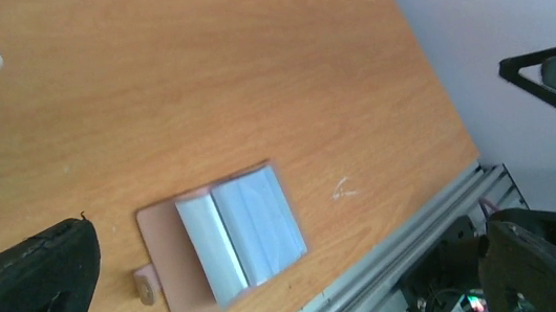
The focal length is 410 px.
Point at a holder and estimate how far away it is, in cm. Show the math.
Location: (169, 259)
Endpoints: (189, 192), (235, 298)
Apparent size = sqrt((235 - 189)**2 + (298 - 192)**2) = 116 px
Real size ~ 10.1 cm
Depth = focal length * real size / apparent size = 410 * 10.1 / 116 = 35.7 cm
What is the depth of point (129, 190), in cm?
34.5
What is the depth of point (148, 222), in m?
0.34
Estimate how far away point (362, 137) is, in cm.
55.9
